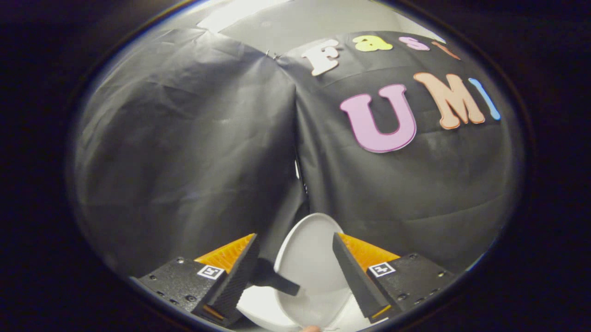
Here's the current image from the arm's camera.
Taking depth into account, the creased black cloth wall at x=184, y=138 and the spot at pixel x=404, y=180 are 28.2 inches apart.
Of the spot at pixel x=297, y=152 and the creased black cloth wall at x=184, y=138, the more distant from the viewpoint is the spot at pixel x=297, y=152.
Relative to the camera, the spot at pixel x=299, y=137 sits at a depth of 26.9 inches.
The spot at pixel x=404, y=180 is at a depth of 17.1 inches.
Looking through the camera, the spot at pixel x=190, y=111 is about 13.5 inches away.
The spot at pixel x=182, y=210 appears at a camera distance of 9.7 inches.
